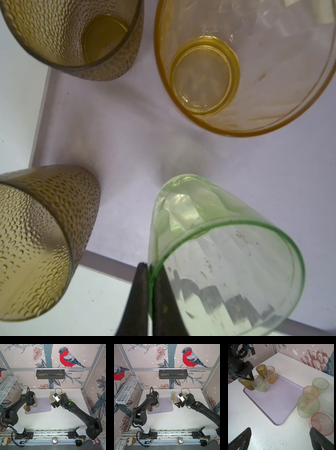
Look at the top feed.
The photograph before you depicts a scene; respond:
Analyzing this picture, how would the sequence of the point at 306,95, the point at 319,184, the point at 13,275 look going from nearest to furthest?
the point at 306,95 < the point at 13,275 < the point at 319,184

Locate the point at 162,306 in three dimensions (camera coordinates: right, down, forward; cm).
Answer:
(-0.2, 4.6, 6.8)

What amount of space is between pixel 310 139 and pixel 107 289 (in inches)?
10.01

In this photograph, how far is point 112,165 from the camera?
18.0cm

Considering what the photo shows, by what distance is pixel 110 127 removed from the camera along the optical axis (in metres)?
0.173

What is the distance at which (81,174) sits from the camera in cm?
15.0

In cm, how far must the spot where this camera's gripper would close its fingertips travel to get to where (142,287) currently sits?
1.9

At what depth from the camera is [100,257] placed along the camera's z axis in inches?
7.91

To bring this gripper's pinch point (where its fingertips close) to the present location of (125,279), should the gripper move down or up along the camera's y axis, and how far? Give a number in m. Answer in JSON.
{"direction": "down", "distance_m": 0.063}

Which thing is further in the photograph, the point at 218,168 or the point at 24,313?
the point at 218,168

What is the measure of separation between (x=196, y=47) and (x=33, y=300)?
0.690 ft

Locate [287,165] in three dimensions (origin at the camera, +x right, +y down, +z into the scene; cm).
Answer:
(11.2, -0.3, 19.2)

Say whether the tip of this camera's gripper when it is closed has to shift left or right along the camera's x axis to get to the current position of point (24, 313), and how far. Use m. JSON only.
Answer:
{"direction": "left", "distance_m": 0.071}

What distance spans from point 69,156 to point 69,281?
112 millimetres

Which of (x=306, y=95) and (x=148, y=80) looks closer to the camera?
(x=306, y=95)

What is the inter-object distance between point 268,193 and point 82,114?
0.193 meters

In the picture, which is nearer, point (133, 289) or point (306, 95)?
point (133, 289)

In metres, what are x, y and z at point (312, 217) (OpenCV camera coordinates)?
(0.142, 0.046, 0.205)

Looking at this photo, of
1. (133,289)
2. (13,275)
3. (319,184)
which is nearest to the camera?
(133,289)

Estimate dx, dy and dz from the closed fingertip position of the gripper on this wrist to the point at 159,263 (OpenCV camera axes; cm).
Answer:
(0.6, -0.9, -1.0)

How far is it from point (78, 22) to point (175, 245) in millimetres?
171

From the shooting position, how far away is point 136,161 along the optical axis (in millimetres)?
181

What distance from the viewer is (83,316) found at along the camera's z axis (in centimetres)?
21.9

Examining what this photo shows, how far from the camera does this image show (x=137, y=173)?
0.184 meters

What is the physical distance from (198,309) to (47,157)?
171 mm

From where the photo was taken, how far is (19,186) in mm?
87

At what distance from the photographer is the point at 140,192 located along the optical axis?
18.8cm
